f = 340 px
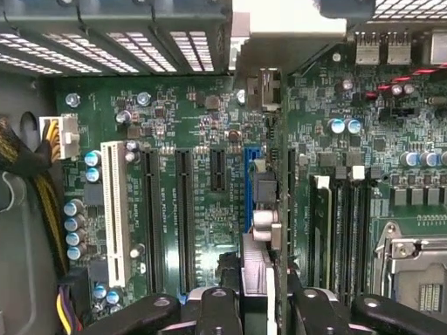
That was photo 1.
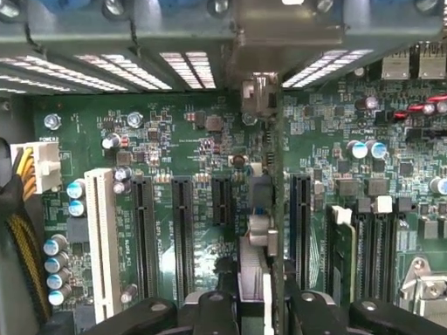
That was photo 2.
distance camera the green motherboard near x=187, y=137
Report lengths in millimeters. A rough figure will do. 178 millimeters
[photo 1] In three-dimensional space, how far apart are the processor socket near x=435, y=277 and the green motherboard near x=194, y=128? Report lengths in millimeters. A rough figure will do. 179 millimeters
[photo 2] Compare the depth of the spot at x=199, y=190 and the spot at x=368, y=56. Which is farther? the spot at x=199, y=190
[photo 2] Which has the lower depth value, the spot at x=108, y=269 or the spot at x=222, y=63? the spot at x=222, y=63
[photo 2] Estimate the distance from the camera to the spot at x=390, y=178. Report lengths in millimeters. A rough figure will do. 179 millimeters
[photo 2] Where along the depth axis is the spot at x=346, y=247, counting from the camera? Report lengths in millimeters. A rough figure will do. 160 millimeters
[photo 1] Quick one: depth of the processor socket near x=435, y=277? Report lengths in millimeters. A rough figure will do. 212 millimeters
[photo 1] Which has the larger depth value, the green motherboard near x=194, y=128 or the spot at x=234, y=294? the green motherboard near x=194, y=128
